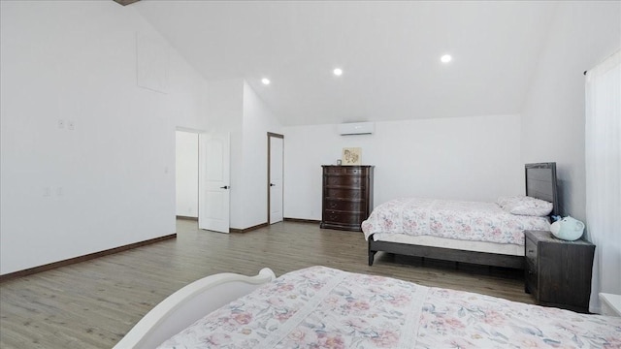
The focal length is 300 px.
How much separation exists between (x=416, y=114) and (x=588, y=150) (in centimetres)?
339

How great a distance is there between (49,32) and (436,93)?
5.69 meters

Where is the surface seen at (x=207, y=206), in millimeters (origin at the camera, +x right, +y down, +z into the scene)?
(-2100, 660, 6082)

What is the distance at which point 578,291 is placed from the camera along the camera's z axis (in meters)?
2.57

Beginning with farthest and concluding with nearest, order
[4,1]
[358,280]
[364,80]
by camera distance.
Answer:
[364,80] > [4,1] > [358,280]

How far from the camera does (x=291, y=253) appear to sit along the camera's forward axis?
4445mm

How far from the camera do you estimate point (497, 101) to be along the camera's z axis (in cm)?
516

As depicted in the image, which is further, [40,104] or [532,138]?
[532,138]

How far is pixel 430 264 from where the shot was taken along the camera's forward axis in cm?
406

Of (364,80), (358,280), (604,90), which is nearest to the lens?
(358,280)

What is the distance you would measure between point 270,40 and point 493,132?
14.0ft

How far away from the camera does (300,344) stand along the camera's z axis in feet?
3.37

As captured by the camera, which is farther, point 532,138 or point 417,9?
point 532,138

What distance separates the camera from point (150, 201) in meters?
5.03

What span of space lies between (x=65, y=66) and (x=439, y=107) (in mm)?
5829

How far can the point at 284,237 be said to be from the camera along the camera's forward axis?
5434 millimetres

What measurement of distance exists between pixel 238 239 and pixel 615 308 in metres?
4.73

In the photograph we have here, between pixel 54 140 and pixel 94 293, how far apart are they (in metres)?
2.09

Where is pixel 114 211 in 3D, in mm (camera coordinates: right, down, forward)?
(-2944, 560, 4484)

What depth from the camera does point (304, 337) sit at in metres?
1.07

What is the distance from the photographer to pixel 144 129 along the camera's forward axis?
193 inches

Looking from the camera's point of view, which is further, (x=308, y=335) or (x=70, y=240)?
(x=70, y=240)

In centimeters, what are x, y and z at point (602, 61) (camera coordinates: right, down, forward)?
(247, -96, 253)
